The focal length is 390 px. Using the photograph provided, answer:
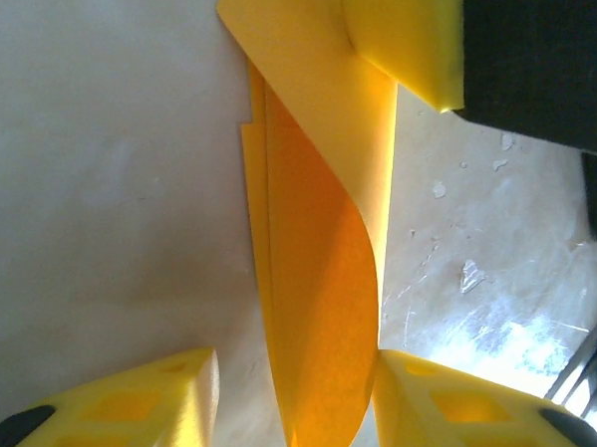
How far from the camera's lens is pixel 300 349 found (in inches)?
3.80

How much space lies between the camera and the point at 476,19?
0.222 feet

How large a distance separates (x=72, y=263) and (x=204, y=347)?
3.4 centimetres

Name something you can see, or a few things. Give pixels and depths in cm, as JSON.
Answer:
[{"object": "folded paper", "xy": [319, 233], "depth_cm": 9.5}]

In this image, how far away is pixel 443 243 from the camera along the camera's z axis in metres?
0.144

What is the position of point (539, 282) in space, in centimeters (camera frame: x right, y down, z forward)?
(11.9, 2.9, 19.4)

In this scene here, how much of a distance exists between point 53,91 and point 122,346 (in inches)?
2.06

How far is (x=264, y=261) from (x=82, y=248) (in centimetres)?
4.1

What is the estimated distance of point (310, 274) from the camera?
95mm

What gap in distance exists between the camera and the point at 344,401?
0.318ft

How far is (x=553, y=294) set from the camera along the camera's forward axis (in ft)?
0.672

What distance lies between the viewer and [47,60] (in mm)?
69

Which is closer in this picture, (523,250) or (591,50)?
(591,50)

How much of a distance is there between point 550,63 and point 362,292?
5.9 cm

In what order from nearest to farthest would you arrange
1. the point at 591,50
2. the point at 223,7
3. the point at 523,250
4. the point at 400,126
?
the point at 591,50 < the point at 223,7 < the point at 400,126 < the point at 523,250

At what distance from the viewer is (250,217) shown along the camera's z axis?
0.311 ft

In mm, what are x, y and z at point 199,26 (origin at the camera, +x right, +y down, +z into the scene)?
(-21, -43, 84)

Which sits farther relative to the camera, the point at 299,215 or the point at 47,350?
the point at 299,215
